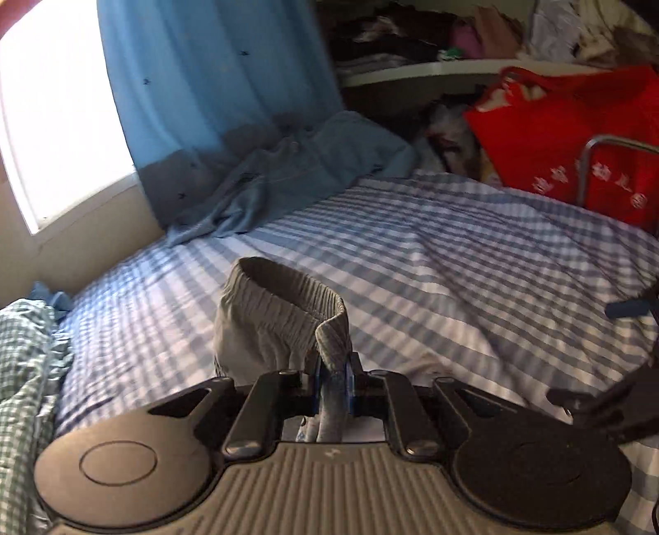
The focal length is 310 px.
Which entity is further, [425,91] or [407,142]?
[425,91]

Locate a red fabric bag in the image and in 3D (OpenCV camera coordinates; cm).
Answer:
(577, 136), at (53.5, -32.7, 45.0)

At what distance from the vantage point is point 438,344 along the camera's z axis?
1.270 ft

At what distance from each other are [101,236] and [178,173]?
1.255 ft

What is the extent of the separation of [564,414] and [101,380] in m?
0.741

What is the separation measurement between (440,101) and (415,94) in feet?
0.687

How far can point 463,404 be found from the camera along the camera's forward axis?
0.077 metres

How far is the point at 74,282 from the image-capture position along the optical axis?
829mm

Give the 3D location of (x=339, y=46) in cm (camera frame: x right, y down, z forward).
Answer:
(2.4, -104.5, 103.6)

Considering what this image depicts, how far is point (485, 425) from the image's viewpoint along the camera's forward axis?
6.5 cm

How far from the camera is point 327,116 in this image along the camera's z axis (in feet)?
3.910

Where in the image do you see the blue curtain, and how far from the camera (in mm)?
[205,82], 923 mm

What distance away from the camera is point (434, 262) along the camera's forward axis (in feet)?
1.708

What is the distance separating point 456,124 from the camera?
929 millimetres

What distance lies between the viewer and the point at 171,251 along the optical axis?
0.877 m

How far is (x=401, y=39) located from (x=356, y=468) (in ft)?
4.303

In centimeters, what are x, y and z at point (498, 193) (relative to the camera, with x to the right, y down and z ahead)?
(40.8, -22.8, 65.9)

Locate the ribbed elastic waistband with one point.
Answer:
[288,304]

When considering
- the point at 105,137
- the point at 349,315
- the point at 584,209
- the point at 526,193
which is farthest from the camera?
the point at 105,137

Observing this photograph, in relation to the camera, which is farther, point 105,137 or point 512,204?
point 105,137
